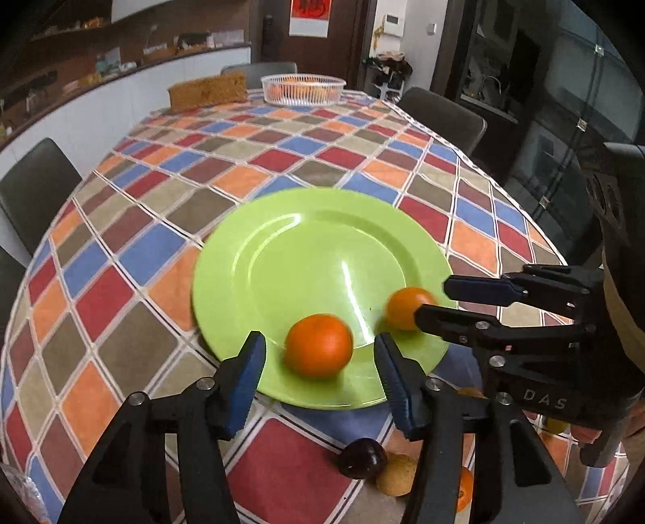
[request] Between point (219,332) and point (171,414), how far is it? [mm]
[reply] About 92 millimeters.
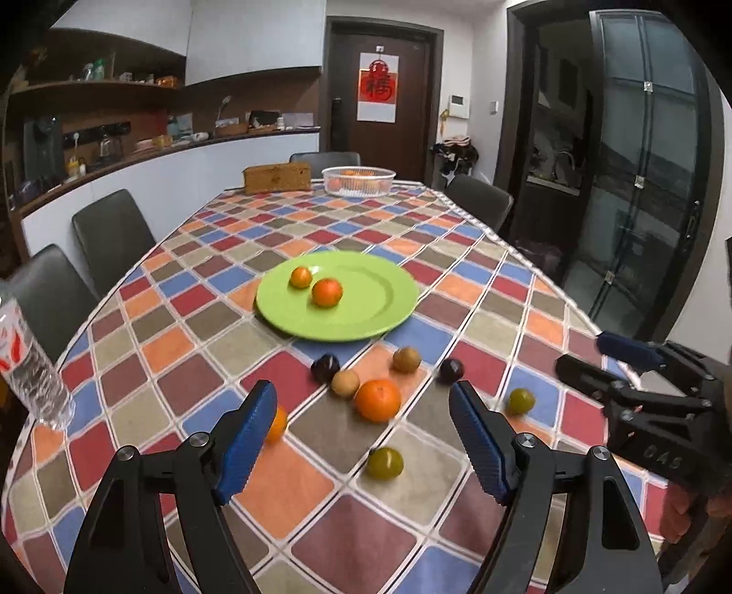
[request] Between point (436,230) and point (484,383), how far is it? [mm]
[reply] About 469 millimeters.
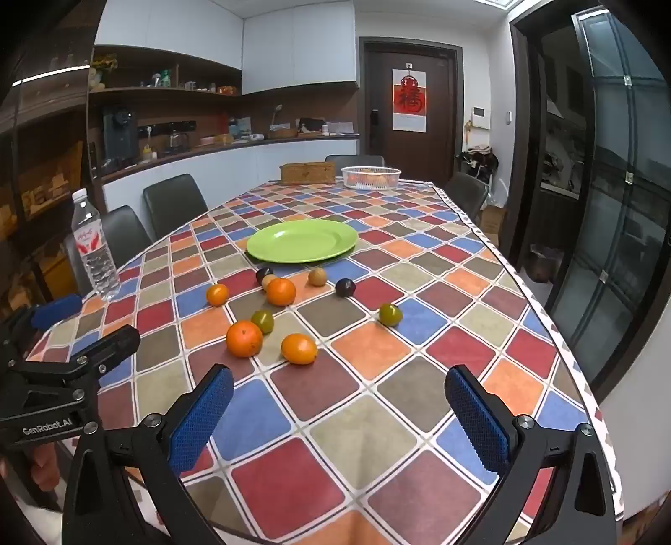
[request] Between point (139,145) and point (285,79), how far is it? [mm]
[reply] About 1290 millimeters.
